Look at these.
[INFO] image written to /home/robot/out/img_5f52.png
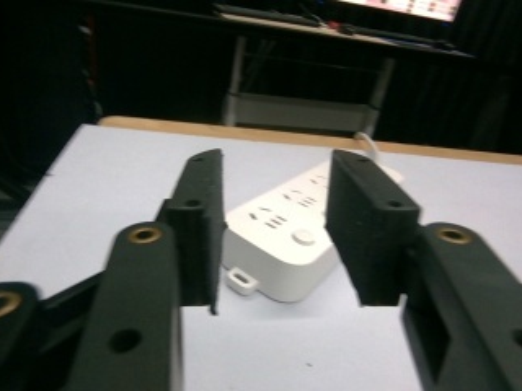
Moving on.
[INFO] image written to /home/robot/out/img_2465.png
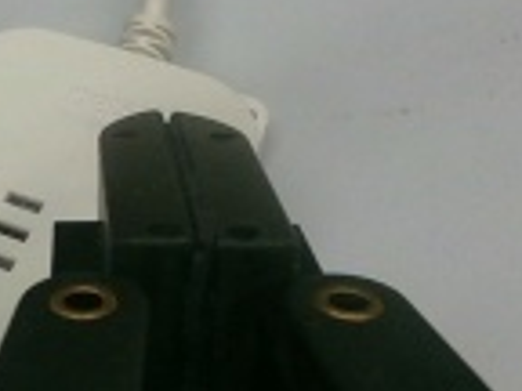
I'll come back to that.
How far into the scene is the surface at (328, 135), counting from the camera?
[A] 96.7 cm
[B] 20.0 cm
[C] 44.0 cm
[B] 20.0 cm
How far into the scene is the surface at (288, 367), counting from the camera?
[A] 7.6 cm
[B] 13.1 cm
[A] 7.6 cm
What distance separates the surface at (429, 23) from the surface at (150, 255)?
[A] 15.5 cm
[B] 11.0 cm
[A] 15.5 cm
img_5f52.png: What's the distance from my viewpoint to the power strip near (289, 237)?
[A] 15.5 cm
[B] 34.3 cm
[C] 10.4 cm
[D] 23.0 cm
[D] 23.0 cm
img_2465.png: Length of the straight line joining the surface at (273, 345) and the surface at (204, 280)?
0.9 cm
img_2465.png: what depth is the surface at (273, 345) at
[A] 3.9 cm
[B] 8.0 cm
[B] 8.0 cm
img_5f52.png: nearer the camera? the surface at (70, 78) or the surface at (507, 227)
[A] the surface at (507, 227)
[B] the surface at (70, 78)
[A] the surface at (507, 227)
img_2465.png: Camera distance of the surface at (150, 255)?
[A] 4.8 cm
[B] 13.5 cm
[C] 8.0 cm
[C] 8.0 cm
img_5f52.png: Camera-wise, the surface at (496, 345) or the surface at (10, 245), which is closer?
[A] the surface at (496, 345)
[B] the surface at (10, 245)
[A] the surface at (496, 345)
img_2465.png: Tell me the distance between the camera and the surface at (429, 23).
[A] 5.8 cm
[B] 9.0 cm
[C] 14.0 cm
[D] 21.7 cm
[D] 21.7 cm
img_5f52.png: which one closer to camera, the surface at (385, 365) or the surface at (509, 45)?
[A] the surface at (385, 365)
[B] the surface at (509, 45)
[A] the surface at (385, 365)
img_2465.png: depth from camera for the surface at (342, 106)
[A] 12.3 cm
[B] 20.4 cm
[B] 20.4 cm
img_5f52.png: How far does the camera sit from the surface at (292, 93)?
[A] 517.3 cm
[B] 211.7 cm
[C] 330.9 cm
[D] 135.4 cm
[B] 211.7 cm
